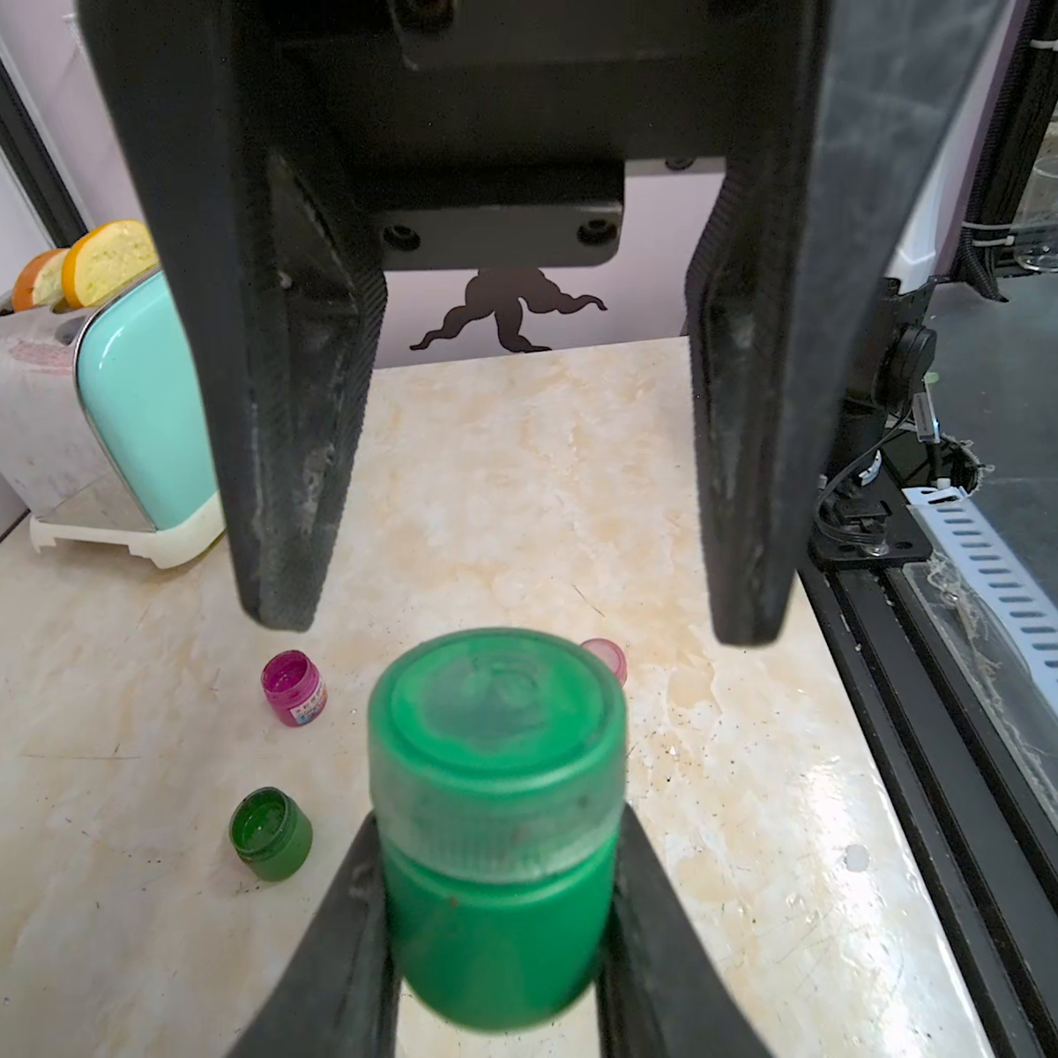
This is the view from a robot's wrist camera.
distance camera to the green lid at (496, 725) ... 0.07 meters
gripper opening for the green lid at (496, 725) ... 0.03 meters
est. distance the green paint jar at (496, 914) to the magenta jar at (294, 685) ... 0.34 meters
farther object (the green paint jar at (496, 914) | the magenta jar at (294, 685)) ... the magenta jar
